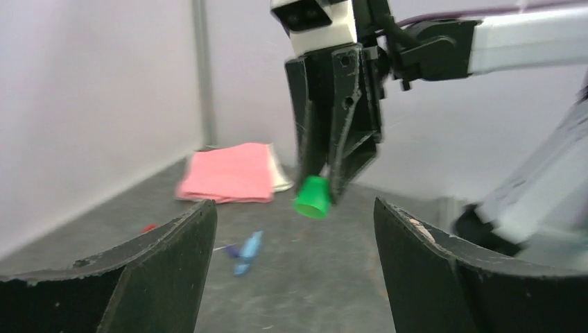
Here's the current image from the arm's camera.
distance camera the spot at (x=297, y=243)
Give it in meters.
0.585 m
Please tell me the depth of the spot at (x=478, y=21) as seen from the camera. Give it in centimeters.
29.2 cm
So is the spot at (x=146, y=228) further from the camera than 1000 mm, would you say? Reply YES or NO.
NO
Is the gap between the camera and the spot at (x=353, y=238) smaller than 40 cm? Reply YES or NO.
NO
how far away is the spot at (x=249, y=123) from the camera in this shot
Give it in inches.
36.1 in
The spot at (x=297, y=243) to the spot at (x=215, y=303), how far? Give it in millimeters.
189 mm
